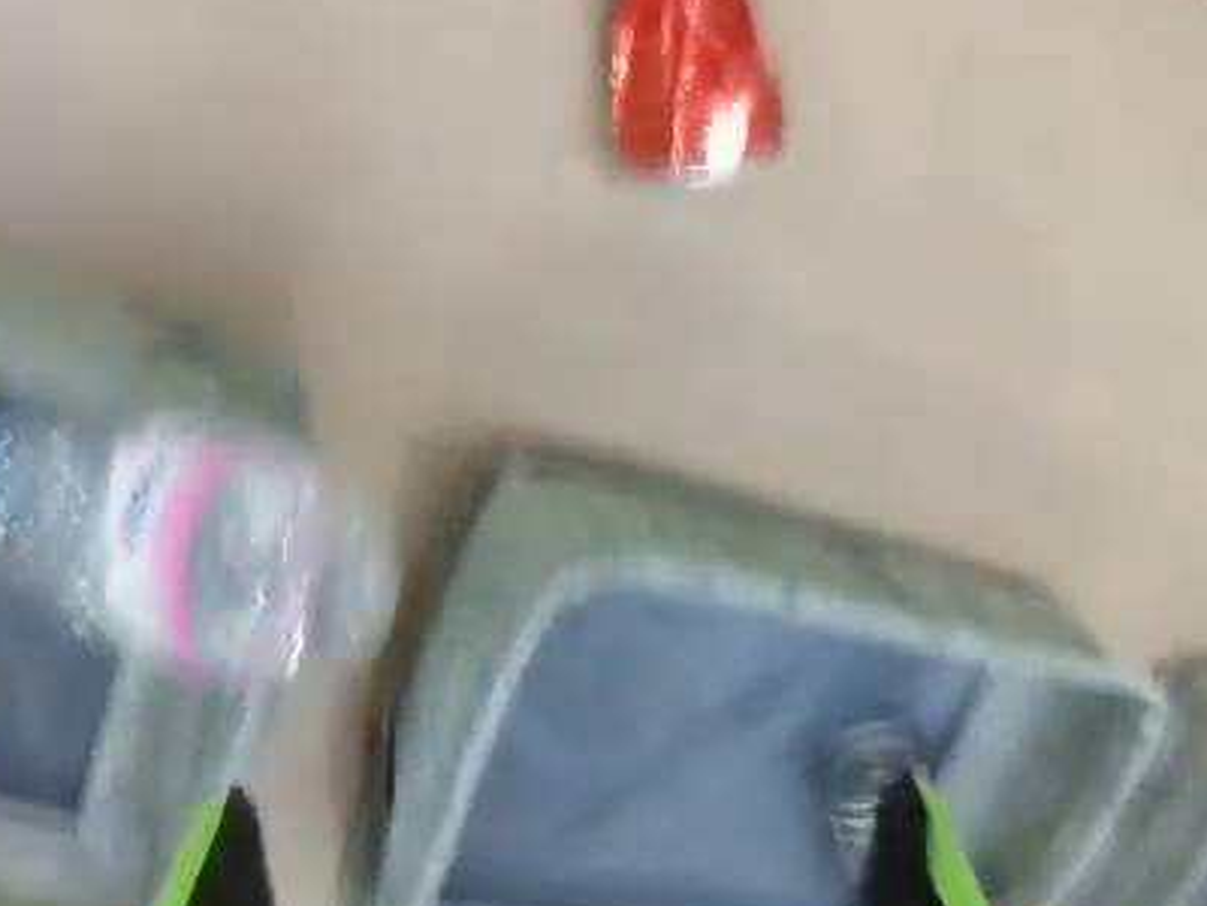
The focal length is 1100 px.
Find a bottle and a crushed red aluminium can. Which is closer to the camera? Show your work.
Bottle: pixel (194, 545), depth ≈ 24.1 cm
Crushed red aluminium can: pixel (695, 92), depth ≈ 29.6 cm
Compare the depths: 24.1 < 29.6
Answer: bottle
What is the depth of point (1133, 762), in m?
0.39
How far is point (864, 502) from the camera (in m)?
0.41
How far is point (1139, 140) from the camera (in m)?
0.38
